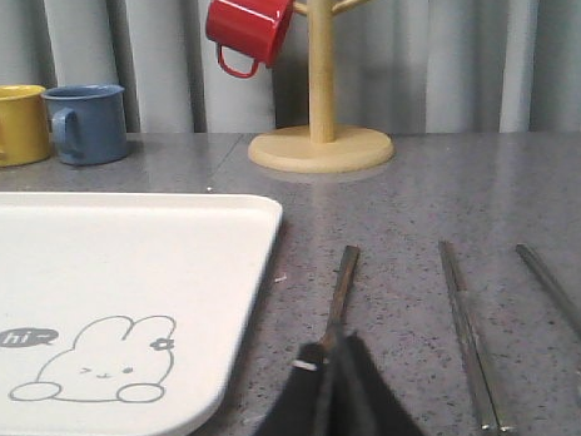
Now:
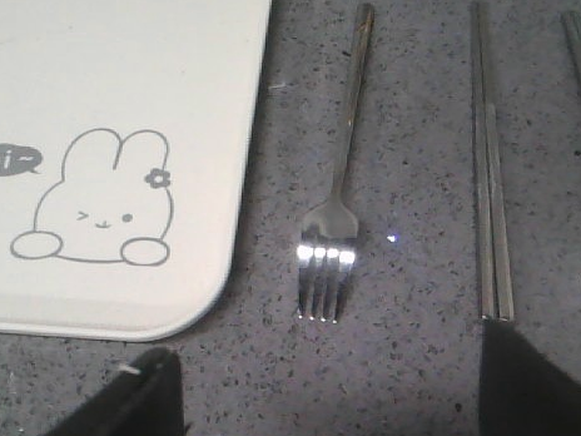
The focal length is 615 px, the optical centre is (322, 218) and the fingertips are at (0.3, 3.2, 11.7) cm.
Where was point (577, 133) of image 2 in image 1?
[548, 311]
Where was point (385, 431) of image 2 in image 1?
out of view
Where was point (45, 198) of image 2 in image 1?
[53, 360]
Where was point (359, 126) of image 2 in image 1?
[349, 309]
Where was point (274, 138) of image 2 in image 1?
[273, 319]
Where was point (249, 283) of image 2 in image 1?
[242, 417]
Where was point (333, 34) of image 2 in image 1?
[325, 261]
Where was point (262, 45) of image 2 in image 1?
[264, 265]
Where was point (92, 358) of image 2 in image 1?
out of view
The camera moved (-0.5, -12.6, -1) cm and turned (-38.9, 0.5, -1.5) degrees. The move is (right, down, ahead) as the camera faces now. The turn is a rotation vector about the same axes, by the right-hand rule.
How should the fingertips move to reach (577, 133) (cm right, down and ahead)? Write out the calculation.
In image 1: (548, 311)
Lens distortion: small
Corrected for the turn = (548, 311) rotated by (38.9, -0.5, 1.5) degrees = (576, -133)
Parallax in y = -133 − 133 = -266 px
Pixels from centre = -133 − 218 = -351 px
Depth = (focal length × move down − pixels from centre × move ahead) ÷ parallax = (615 × (-12.6) − (-351) × (-1)) ÷ (-266) = (-7749 − 351) ÷ (-266) = -8100 ÷ (-266) = 30.5 cm
Right of the camera = (x − centre x) × depth ÷ focal length = (577 − 322) × 30.5 ÷ 615 = 12.6 cm
Down from the camera = (y − centre y) × depth ÷ focal length = (133 − 218) × 30.5 ÷ 615 = -4.2 cm
Offset = (right, down, depth) − fingertips = (12.6, -4.2, 30.5) − (0.3, 3.2, 11.7) = (12.3, -7.4, 18.8) cm
If I closed now, would that point be between the fingertips? no
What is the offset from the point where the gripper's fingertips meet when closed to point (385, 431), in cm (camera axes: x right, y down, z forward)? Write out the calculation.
In image 1: out of view, so can't triangulate
Depth ≈ 23.2 cm
Right of the camera = (x − centre x) × depth ÷ focal length = (385 − 322) × 23.2 ÷ 615 = 2.4 cm
Down from the camera = (y − centre y) × depth ÷ focal length = (431 − 218) × 23.2 ÷ 615 = 8.0 cm
Offset = (right, down, depth) − fingertips = (2.4, 8.0, 23.2) − (0.3, 3.2, 11.7) = (2.1, 4.8, 11.5) cm
If I closed now, would that point be between the fingertips? no
